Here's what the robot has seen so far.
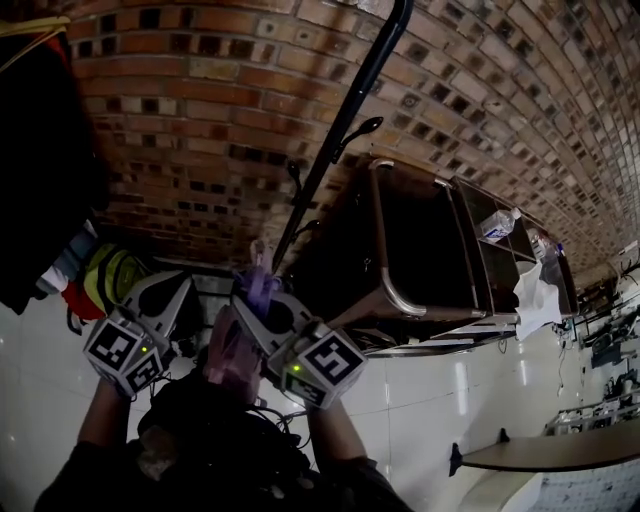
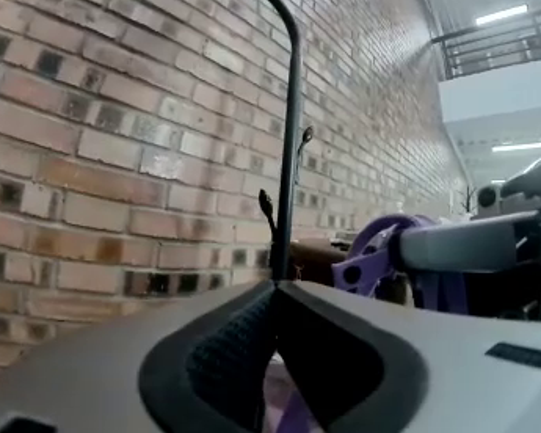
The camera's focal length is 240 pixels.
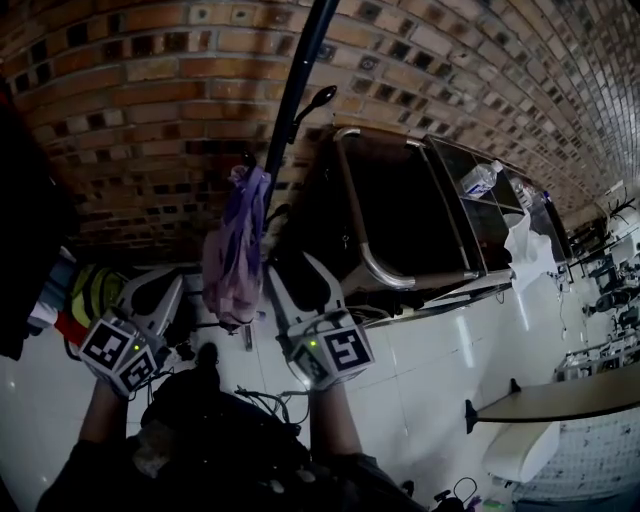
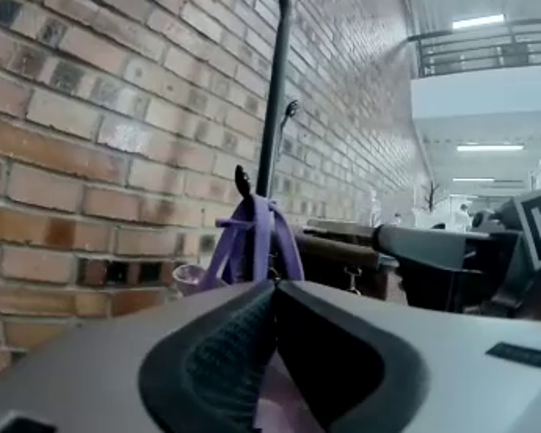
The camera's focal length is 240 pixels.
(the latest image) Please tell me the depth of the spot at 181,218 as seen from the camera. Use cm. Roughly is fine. ~49 cm.
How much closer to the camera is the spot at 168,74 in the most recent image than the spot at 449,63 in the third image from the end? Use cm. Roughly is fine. 224 cm.
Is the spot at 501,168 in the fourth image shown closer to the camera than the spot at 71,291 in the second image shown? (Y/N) N.
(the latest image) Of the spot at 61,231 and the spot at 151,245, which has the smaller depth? The spot at 61,231.
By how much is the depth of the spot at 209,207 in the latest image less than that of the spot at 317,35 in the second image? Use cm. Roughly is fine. 21 cm.
